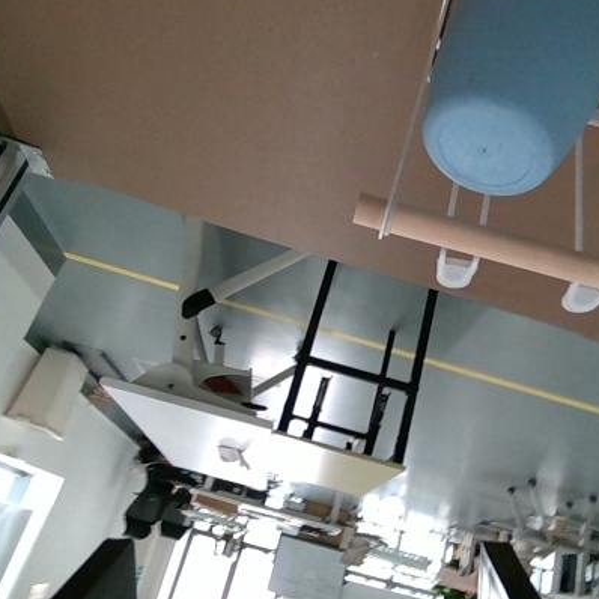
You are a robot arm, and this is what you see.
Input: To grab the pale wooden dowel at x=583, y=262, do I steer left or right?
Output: Right.
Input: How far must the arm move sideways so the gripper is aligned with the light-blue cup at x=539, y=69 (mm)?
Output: 76 mm to the right.
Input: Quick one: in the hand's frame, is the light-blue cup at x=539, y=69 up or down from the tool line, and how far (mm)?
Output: 148 mm up.
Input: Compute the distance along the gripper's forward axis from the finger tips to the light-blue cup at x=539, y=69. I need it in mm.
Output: 47 mm.
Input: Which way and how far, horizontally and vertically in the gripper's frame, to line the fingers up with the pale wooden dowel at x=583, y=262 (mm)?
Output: 112 mm to the right / 83 mm up.
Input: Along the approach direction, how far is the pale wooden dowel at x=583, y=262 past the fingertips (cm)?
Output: 9.6 cm.
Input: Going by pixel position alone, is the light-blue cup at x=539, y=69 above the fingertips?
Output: Yes.
